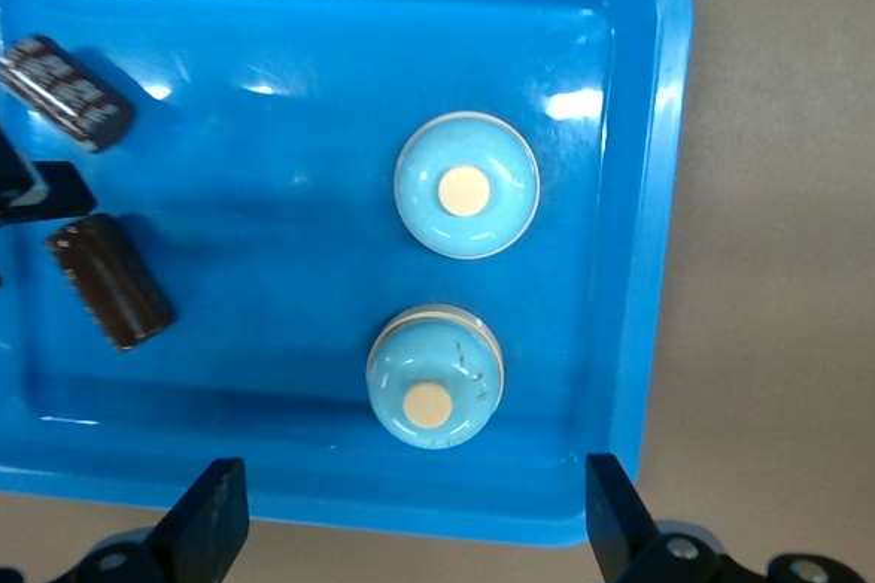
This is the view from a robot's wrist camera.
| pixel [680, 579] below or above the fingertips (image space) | Below |
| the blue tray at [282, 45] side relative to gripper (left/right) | Left |
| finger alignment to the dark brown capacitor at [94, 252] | Left 15.2 cm, then up 4.9 cm |
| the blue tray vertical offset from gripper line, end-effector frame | Up 14.3 cm |
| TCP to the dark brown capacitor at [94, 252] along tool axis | 10.6 cm |
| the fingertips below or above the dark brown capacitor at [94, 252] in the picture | Below |
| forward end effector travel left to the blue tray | 11.5 cm |
